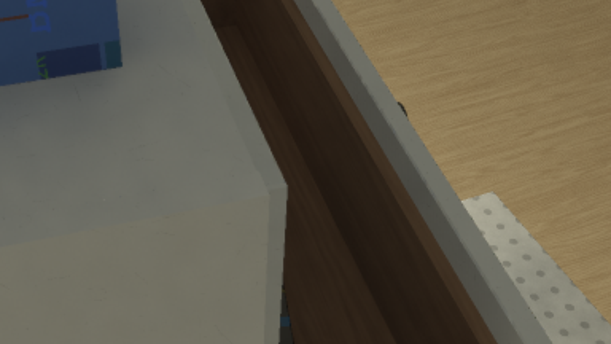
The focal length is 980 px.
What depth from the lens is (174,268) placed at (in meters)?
0.297

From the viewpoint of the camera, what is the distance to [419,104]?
2.378m

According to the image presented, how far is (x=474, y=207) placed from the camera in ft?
4.013

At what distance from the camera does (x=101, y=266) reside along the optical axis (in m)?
0.286
